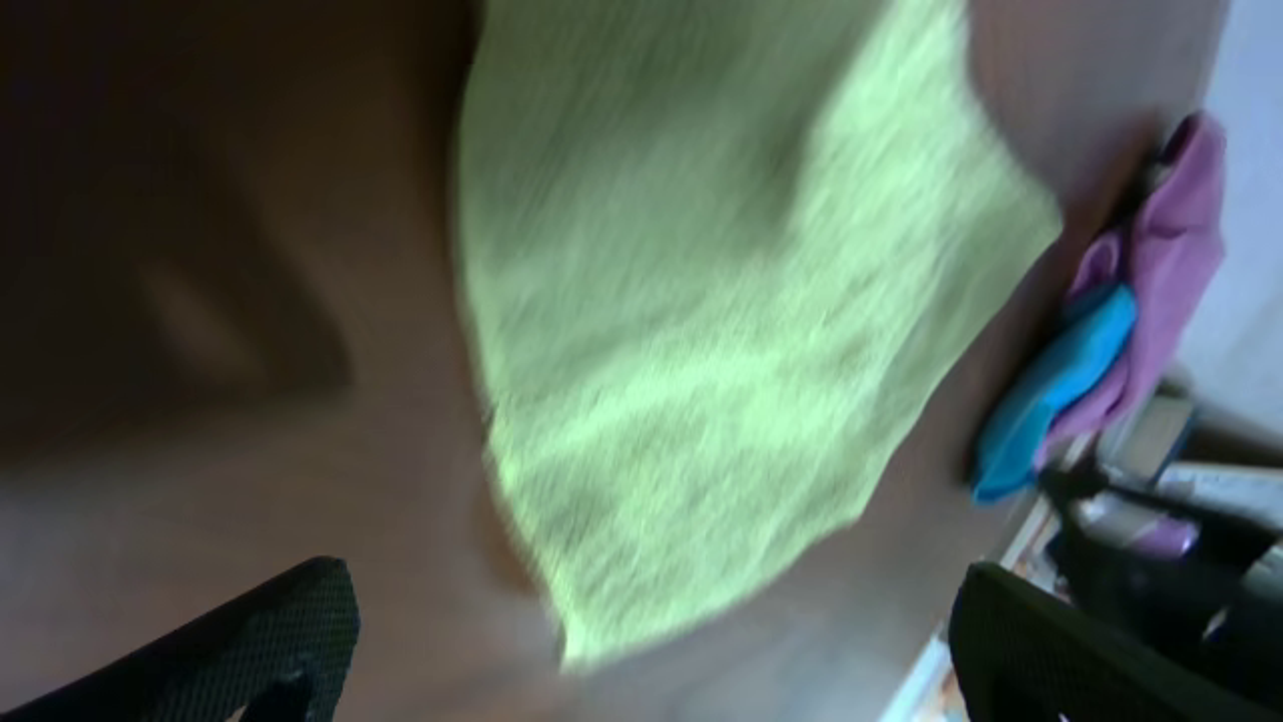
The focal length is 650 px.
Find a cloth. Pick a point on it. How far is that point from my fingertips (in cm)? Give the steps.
Where the fingertips would meet: at (640, 592), depth ≈ 9.5 cm
Cloth: at (1071, 364), depth ≈ 49.3 cm
Ahead = object depth - fingertip depth = 49.3 - 9.5 = 39.8 cm
Right of the fingertips ≈ 32.5 cm
Down from the fingertips ≈ -3.2 cm
Straight-line distance = √(ahead² + right² + down²) = √(39.8² + 32.5² + (-3.2)²) = 51.5 cm
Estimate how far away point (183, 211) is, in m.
0.090
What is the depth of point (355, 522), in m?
0.135
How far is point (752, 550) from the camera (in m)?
0.238
